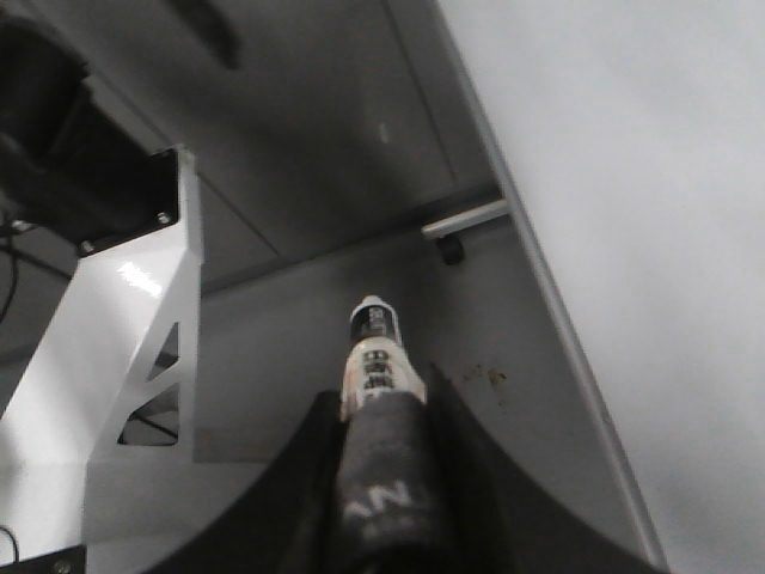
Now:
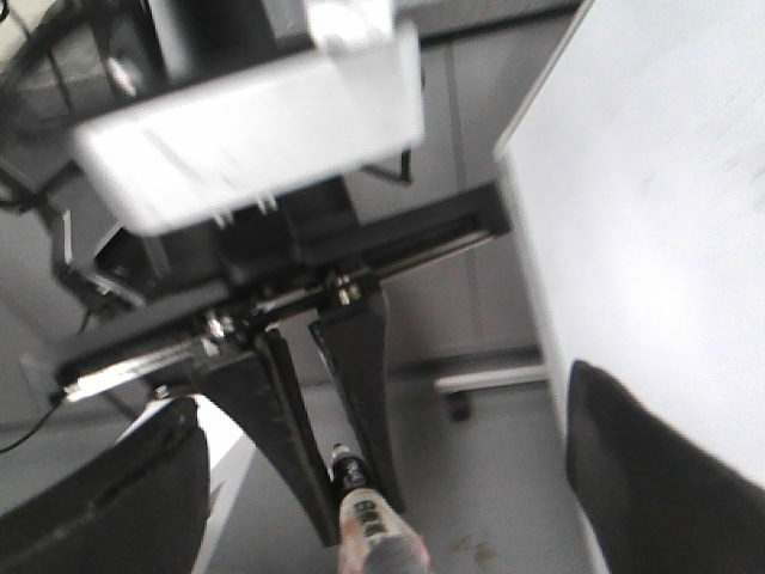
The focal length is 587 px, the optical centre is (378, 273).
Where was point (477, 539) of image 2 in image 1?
[487, 367]
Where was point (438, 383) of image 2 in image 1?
[426, 230]
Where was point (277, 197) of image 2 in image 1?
out of view
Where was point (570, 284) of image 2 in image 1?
[505, 56]
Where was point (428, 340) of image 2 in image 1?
[408, 189]
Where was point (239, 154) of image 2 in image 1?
out of view
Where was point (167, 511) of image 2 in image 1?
on the gripper
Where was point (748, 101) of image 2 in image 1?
out of view
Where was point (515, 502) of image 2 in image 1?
[519, 327]
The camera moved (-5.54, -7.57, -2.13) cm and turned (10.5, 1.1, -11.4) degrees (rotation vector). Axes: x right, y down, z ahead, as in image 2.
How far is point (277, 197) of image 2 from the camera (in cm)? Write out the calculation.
Match in image 1: out of view, so can't triangulate
Depth ≈ 17.6 cm
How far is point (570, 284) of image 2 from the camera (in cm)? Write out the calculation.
Match in image 1: (505, 56)
Lens distortion: small
Corrected for the turn = (505, 56) rotated by (-10.5, -1.1, 11.4) degrees = (516, 198)
Parallax in y = 198 - 284 = -86 px
Pixels from centre = 198 - 273 = -75 px
Depth = (focal length × move down - pixels from centre × move ahead) / parallax = (587 × (-7.57) - (-75) × (-2.13)) / (-86) = (-4443.59 - 159.75) / (-86) = -4603.34 / (-86) = 53.5 cm
